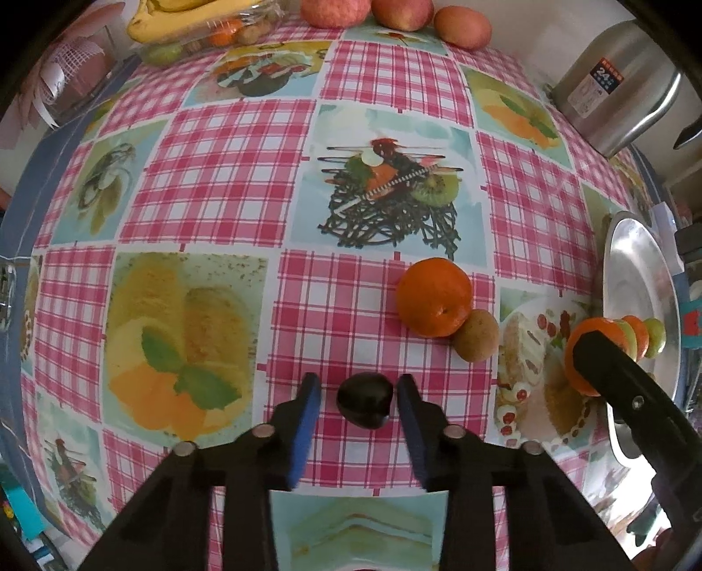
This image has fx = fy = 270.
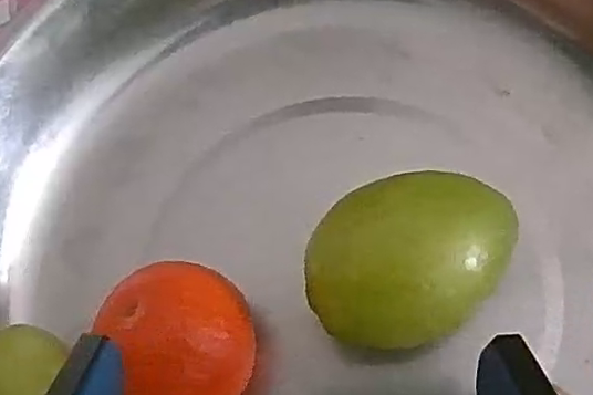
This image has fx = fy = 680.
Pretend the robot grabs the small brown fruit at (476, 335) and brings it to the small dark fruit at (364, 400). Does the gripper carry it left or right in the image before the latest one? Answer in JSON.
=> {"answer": "left"}
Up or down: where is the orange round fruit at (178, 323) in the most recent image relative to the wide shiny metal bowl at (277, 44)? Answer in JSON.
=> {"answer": "down"}
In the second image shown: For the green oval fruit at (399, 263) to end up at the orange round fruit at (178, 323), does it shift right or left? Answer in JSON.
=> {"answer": "left"}
